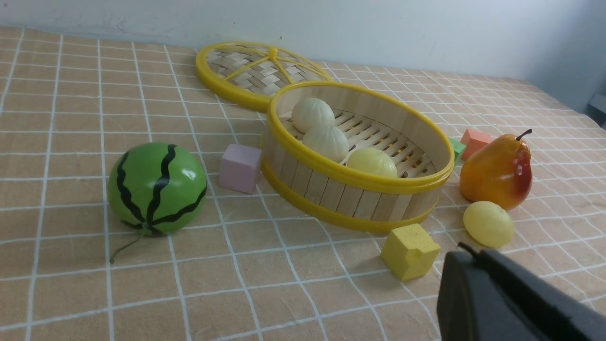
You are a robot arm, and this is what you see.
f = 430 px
**Which edge of the image, right or left, should be trimmed inward to remove the pink cube near x=240, y=160 while keeping the yellow bun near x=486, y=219?**
left

**For someone facing the camera, would it be right to tell them the yellow bun is on their right compared to the pink cube near x=240, y=160?**
no

